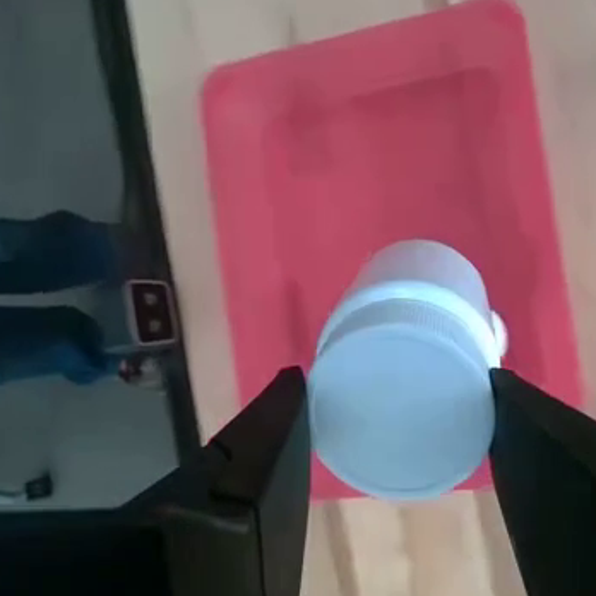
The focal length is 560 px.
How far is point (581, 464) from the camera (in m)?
0.068
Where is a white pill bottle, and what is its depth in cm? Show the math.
Pixel: (405, 389)
Endpoints: (316, 356), (491, 382)
Span in the image = √((491 − 316)² + (382 − 356)²) = 177 px
True span ≈ 3.1 cm
Depth = focal length × true span ÷ span in the image = 560 × 3.1 ÷ 177 = 9.8 cm
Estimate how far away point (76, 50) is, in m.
0.423
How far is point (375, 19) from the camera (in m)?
0.369
